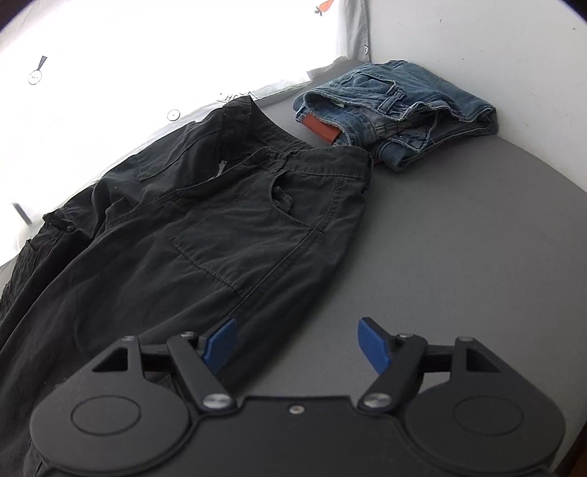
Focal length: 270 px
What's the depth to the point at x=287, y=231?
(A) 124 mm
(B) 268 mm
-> B
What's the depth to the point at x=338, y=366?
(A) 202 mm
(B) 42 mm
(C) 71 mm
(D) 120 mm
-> A
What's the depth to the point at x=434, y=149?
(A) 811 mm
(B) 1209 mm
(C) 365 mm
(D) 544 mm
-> C
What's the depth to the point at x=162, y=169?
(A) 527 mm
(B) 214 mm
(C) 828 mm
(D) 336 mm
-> D
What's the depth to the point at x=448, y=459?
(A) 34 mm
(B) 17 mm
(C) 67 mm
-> A
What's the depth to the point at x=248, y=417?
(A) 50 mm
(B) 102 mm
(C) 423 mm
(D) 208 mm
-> A
